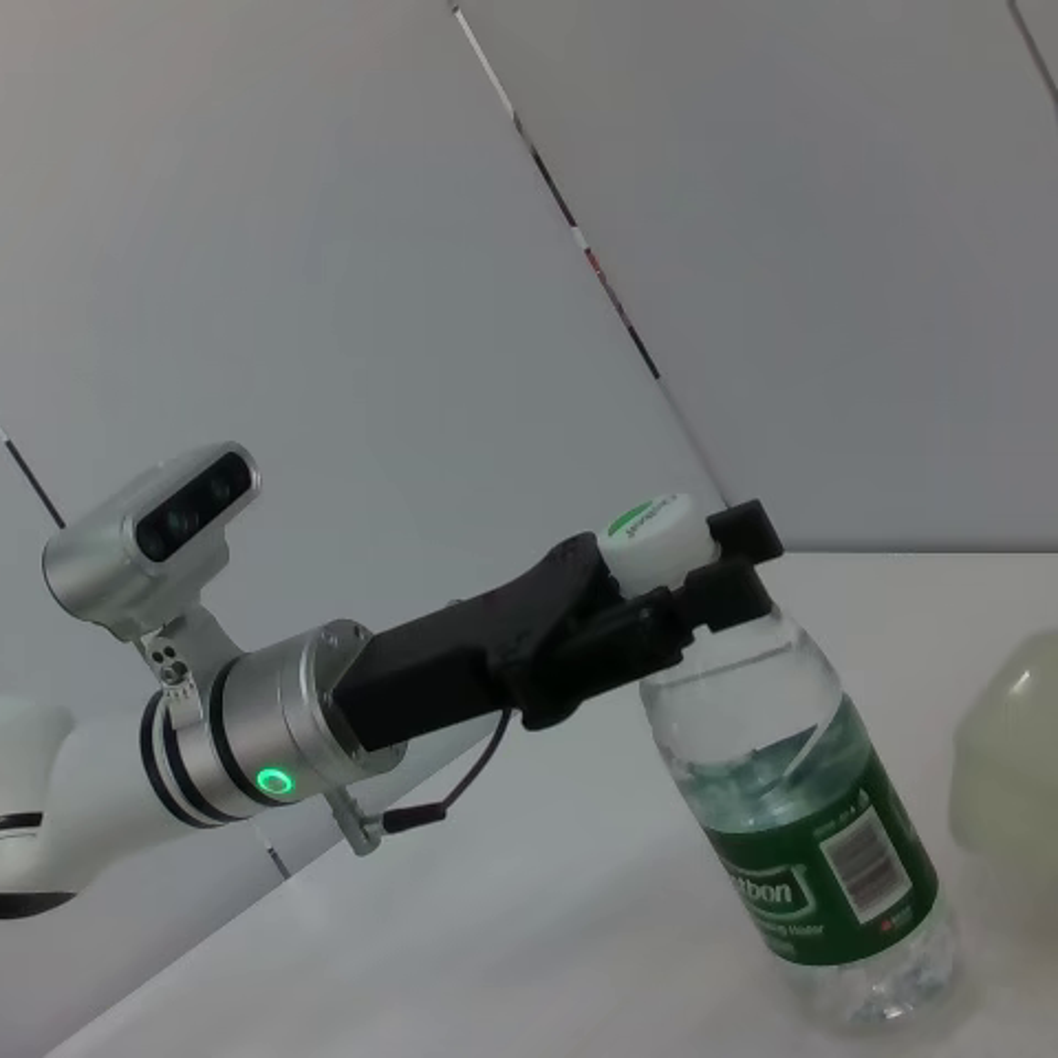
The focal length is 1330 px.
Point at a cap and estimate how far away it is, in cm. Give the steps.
Location: (657, 541)
Edge pixels: (609, 569), (704, 522)
Size in pixels = √((704 - 609)² + (569 - 522)²) = 106 px
Physical size ≈ 3.2 cm
Depth = focal length × physical size / size in pixels = 1330 × 3.2 / 106 = 40.2 cm
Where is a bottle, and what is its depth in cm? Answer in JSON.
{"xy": [757, 728], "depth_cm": 39.7}
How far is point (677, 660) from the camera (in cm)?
40.6
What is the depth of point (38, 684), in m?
0.846
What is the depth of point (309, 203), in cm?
88.2
